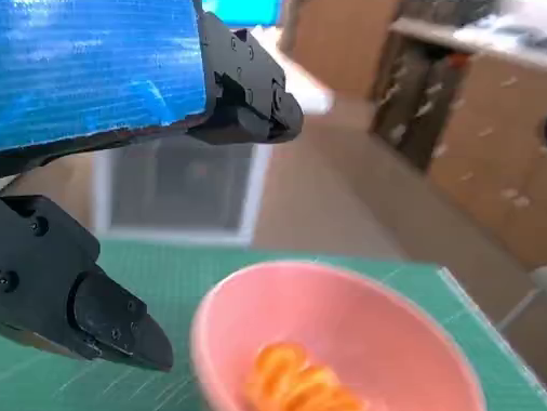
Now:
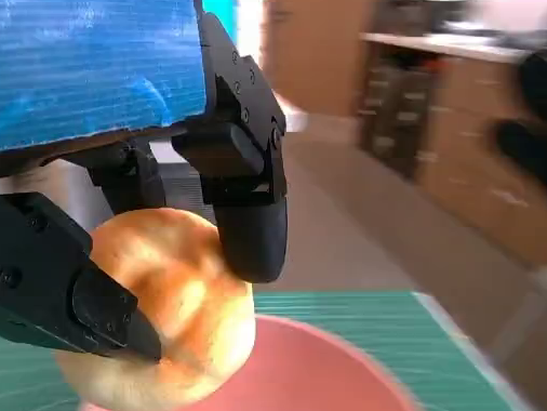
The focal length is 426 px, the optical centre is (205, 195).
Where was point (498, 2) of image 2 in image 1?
[527, 2]
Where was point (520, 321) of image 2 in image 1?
[513, 313]
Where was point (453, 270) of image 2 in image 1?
[453, 262]
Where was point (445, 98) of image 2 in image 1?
[466, 96]
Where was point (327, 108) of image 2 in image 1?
[344, 94]
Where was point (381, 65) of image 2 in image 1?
[404, 56]
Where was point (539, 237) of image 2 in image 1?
[540, 238]
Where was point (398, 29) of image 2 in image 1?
[426, 21]
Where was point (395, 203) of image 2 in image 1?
[403, 194]
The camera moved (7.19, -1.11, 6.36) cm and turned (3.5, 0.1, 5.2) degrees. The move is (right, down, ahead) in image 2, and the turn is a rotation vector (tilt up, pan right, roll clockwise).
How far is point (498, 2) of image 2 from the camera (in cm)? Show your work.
In image 1: (527, 2)
Lens distortion: small
Corrected for the turn = (527, 2) rotated by (-3.5, -0.1, -5.2) degrees = (500, 6)
Disparity in y = 6 − 2 = 4 px, too small to triangulate
Depth ≈ 229.7 cm
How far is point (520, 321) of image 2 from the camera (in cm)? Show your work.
In image 1: (513, 313)
Lens distortion: small
Corrected for the turn = (513, 313) rotated by (-3.5, -0.1, -5.2) degrees = (528, 312)
Disparity in y = 312 − 321 = -9 px, too small to triangulate
Depth ≈ 120.5 cm
